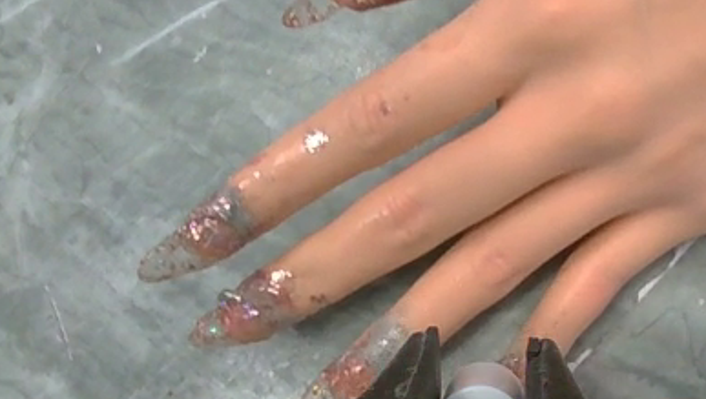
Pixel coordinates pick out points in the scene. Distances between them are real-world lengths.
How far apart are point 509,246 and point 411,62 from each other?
43mm

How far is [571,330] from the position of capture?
16.7 cm

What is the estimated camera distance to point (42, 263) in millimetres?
227

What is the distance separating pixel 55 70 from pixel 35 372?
0.265 feet

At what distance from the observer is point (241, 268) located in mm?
208

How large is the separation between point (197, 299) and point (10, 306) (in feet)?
0.175

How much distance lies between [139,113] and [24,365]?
7.2 centimetres

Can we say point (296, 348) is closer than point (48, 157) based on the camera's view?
Yes

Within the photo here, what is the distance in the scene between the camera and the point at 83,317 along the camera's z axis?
0.221 metres

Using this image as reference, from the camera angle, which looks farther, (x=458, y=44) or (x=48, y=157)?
(x=48, y=157)

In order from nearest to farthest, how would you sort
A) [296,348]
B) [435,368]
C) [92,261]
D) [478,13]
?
[435,368], [478,13], [296,348], [92,261]

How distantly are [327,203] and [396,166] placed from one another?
20 millimetres

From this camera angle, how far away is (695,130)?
14.4 centimetres

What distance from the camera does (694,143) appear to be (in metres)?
0.145

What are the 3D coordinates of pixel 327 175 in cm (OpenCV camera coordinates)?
(-0.4, -0.5, 16.7)

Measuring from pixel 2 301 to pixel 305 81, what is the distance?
0.100 meters

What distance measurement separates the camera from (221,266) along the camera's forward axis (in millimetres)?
210

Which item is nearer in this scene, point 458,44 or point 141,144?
point 458,44

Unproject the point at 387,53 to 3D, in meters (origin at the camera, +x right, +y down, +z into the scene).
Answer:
(0.010, -0.036, 0.204)

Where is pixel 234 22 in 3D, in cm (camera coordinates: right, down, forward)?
(-2.9, -4.6, 22.0)

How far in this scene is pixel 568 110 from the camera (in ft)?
0.491

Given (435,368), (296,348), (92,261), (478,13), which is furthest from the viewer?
(92,261)

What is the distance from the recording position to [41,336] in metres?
0.224
